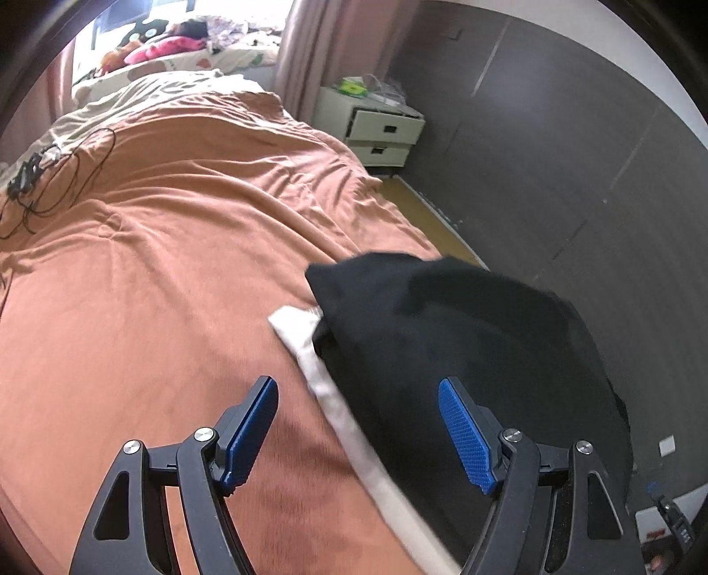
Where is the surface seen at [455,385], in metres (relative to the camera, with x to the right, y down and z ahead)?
(0.039, 0.031, 0.100)

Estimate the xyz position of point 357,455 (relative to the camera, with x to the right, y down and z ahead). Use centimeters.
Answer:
(0.1, 11.5, 18.8)

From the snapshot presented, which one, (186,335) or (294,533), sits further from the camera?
(186,335)

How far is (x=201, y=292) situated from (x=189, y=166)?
0.277 m

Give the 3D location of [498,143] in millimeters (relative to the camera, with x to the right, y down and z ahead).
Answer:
(587, -675, 860)

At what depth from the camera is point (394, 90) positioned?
1039mm

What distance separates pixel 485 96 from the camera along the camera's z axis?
31.26 inches

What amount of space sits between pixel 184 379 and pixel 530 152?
1196 millimetres

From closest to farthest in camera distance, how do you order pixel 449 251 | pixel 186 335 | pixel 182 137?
pixel 186 335, pixel 182 137, pixel 449 251

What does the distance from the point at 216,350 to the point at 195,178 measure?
11.97 inches

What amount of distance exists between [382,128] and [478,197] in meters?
0.524

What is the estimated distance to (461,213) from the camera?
115.2cm

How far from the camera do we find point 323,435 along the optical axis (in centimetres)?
21.2

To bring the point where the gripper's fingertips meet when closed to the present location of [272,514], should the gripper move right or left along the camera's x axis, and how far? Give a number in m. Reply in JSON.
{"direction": "left", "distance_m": 0.066}

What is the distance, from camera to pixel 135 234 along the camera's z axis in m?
0.277

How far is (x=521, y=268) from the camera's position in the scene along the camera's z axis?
986 mm

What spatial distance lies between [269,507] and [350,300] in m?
0.177

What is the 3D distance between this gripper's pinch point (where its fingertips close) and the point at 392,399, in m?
0.027

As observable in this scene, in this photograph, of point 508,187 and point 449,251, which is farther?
point 449,251

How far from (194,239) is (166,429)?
237 mm

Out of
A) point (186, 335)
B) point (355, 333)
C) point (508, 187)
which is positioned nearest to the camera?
point (355, 333)

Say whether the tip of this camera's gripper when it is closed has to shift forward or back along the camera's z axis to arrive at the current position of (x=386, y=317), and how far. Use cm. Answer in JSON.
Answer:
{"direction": "forward", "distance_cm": 2.2}

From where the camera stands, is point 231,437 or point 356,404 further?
point 356,404

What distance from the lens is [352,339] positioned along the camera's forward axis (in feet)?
0.514

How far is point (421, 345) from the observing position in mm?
144

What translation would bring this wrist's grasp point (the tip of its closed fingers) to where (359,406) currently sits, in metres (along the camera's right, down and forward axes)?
(0.003, 0.032, 0.045)

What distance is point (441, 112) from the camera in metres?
1.008
